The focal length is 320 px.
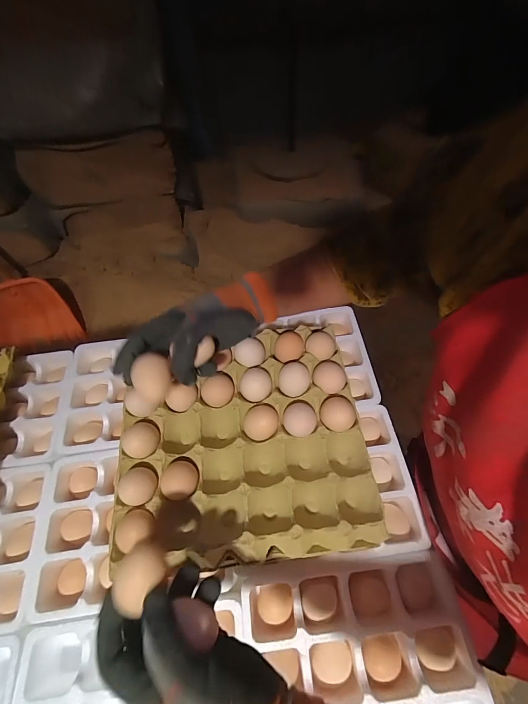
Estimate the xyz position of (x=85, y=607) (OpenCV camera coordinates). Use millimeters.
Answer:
(-209, 297, 381)

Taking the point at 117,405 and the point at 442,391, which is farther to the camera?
the point at 117,405

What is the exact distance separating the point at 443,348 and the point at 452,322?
25 millimetres

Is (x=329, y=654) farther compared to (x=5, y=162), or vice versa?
(x=5, y=162)

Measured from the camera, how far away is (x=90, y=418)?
51.0cm

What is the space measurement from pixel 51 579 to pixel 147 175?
147.8 cm

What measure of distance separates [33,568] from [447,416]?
0.50 metres

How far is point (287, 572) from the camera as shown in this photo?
38.8 cm

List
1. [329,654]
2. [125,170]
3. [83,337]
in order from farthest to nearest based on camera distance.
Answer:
[83,337]
[125,170]
[329,654]

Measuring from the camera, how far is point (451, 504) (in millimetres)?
293

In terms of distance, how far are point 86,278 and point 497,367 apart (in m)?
1.87

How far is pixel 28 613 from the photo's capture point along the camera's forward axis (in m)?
0.38

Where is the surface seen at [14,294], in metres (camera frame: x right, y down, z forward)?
(-1.138, -0.263, 1.449)

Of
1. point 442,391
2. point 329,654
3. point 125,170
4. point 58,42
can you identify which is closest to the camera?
point 442,391

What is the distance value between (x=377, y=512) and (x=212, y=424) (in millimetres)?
216

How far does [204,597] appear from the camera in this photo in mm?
268

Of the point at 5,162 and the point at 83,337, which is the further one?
the point at 83,337

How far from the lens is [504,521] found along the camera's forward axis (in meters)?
0.23

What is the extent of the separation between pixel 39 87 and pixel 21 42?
0.12 metres

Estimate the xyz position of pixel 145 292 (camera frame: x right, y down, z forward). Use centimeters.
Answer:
(-55.6, -28.3, 149.9)

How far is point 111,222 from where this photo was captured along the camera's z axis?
1.53 m

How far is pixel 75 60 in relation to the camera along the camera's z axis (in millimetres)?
980

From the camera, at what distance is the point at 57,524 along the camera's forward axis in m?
0.44
